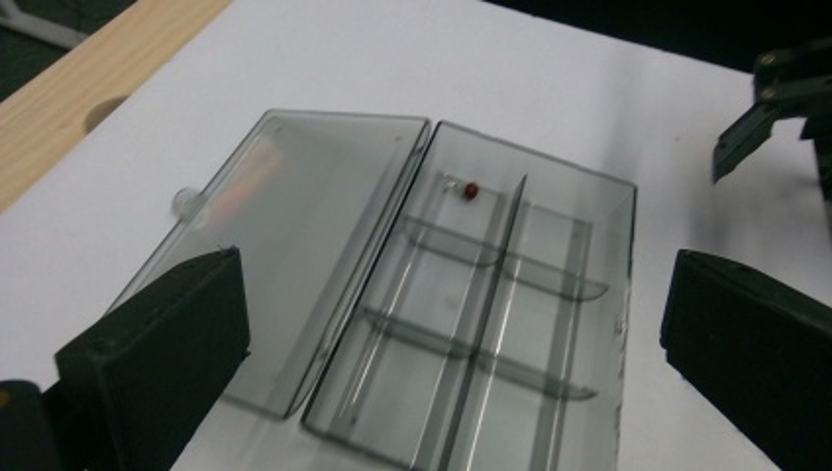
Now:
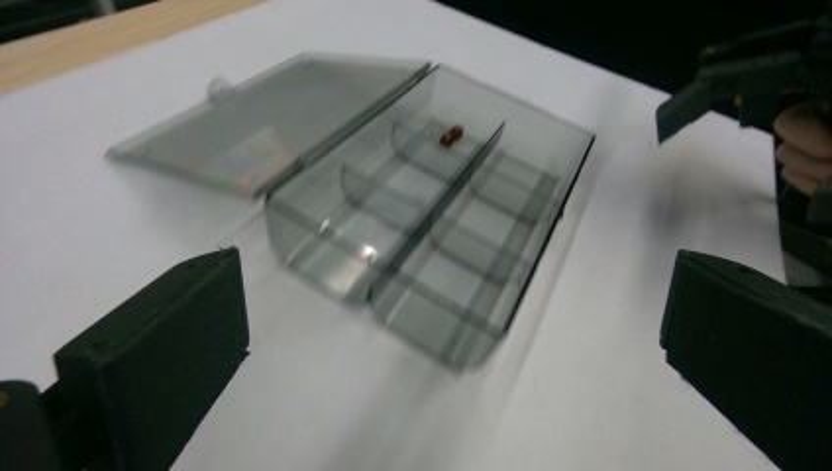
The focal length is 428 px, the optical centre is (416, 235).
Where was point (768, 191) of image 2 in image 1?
[809, 172]
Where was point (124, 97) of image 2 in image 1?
[79, 242]
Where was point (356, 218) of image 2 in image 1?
[391, 348]
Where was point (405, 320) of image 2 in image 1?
out of view
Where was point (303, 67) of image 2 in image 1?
[273, 132]
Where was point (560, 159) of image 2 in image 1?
[594, 206]
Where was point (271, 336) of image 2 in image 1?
out of view
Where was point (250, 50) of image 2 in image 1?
[204, 121]
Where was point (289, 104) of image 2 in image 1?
[273, 197]
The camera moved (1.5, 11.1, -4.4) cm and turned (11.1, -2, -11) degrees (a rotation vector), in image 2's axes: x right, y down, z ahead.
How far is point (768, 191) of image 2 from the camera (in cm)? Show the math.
Same point in image 1: (809, 172)
Lens distortion: small
Without the rotation = (809, 172) rotated by (-11.1, 2, 11) degrees = (838, 335)
Shift in y = 335 - 191 = 144 px
Pixels from centre = 335 - 235 = 100 px
Depth = (focal length * move down - pixels from centre * move ahead) / shift = (428 * 11.1 - 100 * (-4.4)) / 144 = (4750.8 - (-440)) / 144 = 5190.8 / 144 = 36.0 cm
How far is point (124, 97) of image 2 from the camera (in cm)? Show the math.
Same point in image 1: (79, 242)
Lens distortion: small
Without the rotation = (79, 242) rotated by (-11.1, 2, 11) degrees = (97, 262)
Shift in y = 262 - 97 = 165 px
Pixels from centre = 262 - 235 = 27 px
Depth = (focal length * move down - pixels from centre * move ahead) / shift = (428 * 11.1 - 27 * (-4.4)) / 165 = (4750.8 - (-118.8)) / 165 = 4869.6 / 165 = 29.5 cm
